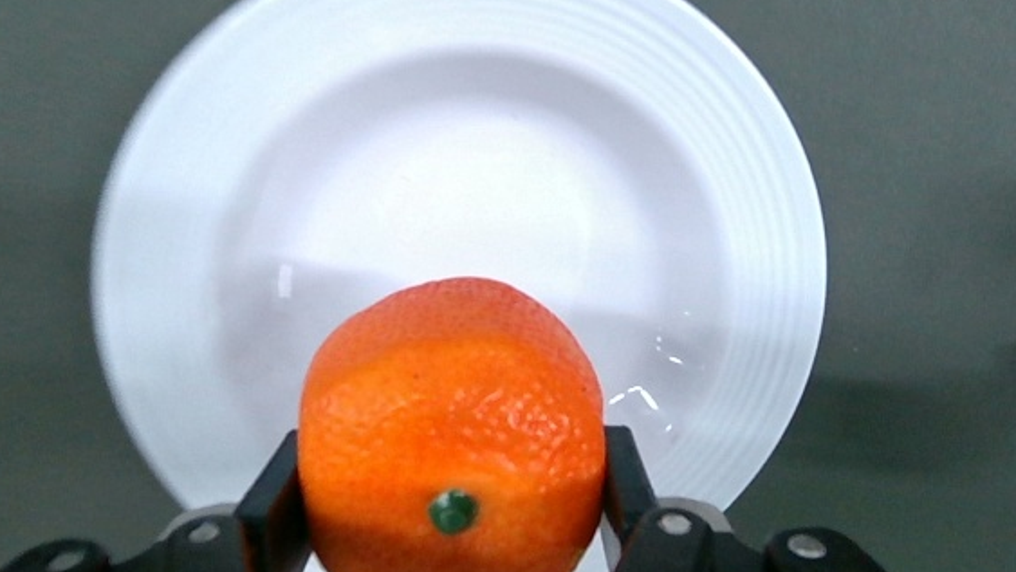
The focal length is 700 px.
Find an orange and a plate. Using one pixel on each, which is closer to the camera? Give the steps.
Orange: pixel (453, 406), depth ≈ 12.4 cm
Plate: pixel (430, 105), depth ≈ 21.6 cm
Depths: 12.4 < 21.6
Closer: orange
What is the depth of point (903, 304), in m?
0.259
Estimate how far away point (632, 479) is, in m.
0.132
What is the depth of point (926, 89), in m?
0.240
